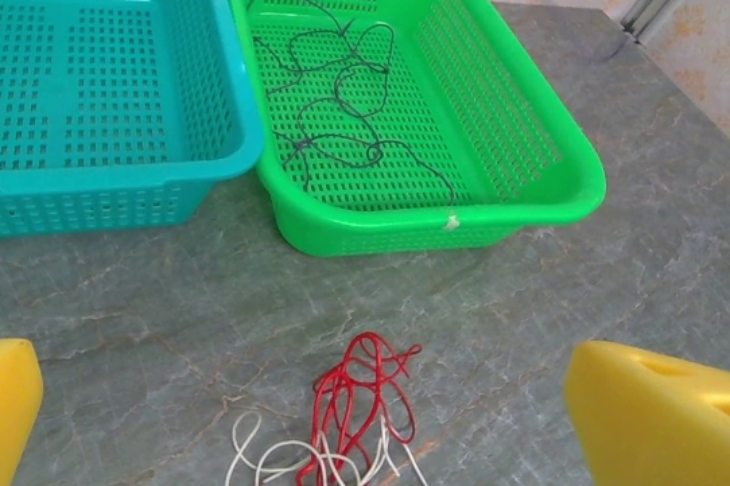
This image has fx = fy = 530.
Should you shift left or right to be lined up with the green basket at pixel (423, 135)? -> Right
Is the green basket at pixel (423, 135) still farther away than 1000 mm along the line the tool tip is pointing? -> No
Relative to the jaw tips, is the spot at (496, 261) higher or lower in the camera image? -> Higher
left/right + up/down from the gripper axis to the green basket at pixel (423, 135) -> Right by 116 mm / down by 120 mm
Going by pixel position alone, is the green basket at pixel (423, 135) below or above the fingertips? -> Above
